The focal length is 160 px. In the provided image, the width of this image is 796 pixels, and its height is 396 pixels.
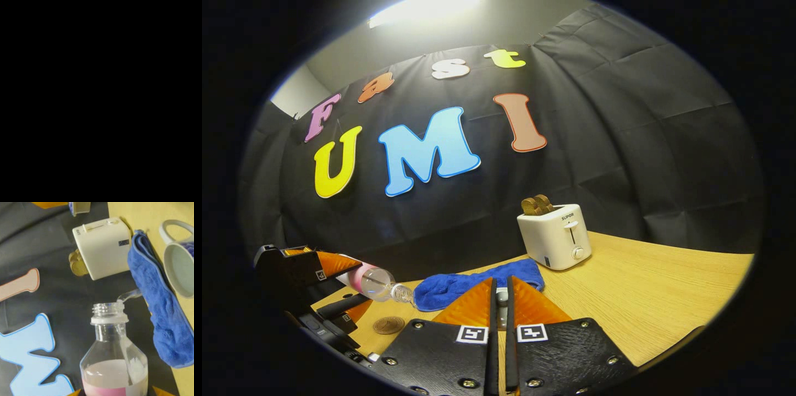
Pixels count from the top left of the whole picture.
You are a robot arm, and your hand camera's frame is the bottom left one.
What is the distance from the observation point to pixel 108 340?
11.9 cm

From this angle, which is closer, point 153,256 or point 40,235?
point 153,256

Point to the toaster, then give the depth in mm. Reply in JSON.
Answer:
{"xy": [100, 246], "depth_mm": 421}

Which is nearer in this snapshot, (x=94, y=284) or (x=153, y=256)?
(x=153, y=256)

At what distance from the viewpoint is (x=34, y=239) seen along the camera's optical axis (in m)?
0.755

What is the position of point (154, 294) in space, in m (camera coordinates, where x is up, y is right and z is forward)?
(0.016, 0.136, 0.358)

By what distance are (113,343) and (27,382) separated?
568 mm

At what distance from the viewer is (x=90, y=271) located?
504mm

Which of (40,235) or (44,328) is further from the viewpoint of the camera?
(40,235)

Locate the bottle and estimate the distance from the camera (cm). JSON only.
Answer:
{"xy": [116, 379], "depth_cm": 10.1}

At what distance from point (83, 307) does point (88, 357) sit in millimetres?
431

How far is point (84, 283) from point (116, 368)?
1.639 feet

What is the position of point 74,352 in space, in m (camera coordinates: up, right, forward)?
(-0.204, -0.080, 0.498)

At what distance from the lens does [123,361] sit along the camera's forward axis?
109 millimetres

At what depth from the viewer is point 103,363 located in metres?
0.109

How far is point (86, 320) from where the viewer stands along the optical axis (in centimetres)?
52.9

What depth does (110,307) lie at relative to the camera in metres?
0.123

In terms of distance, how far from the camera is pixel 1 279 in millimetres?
706

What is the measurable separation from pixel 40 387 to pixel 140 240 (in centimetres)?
62.8
